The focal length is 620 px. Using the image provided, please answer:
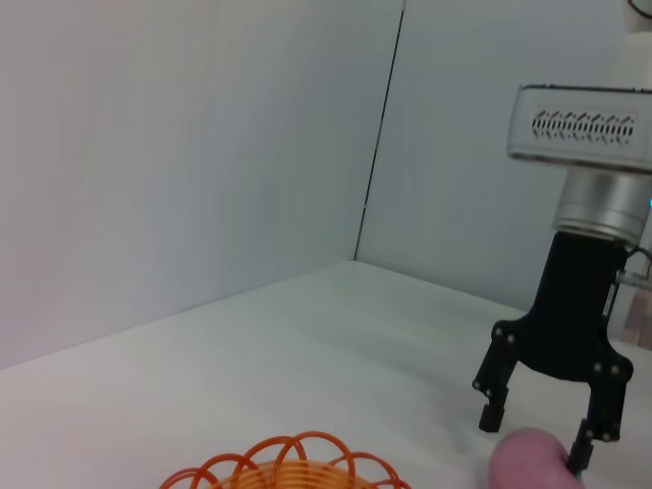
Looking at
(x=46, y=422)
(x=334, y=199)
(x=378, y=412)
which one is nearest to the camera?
(x=46, y=422)

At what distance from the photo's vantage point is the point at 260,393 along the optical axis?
0.495 meters

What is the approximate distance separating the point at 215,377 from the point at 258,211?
238 mm

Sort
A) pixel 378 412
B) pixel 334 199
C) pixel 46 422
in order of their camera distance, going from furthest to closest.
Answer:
pixel 334 199
pixel 378 412
pixel 46 422

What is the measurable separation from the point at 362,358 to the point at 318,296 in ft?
0.554

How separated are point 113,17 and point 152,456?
31.4 centimetres

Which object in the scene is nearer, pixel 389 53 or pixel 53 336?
pixel 53 336

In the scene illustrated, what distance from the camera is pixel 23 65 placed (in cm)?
41.5

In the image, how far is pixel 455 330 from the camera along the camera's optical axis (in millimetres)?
725

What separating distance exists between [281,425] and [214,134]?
286mm

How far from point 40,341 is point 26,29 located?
0.233 meters

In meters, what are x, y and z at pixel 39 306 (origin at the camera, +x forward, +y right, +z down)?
(0.479, -0.214, 0.045)

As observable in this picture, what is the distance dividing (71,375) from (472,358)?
1.269ft

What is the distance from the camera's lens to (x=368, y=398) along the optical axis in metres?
0.517

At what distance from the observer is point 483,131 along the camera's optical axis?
84.3 centimetres

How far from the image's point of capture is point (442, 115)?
34.05 inches

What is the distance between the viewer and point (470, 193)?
34.12 inches

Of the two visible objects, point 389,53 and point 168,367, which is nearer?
point 168,367

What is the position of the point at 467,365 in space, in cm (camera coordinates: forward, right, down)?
(62.6, 14.8, 11.9)

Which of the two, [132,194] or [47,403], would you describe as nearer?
[47,403]

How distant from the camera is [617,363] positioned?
0.379 metres

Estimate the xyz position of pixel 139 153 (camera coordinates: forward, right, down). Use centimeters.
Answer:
(52.2, -15.1, -7.9)

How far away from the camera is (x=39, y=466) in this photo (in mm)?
368
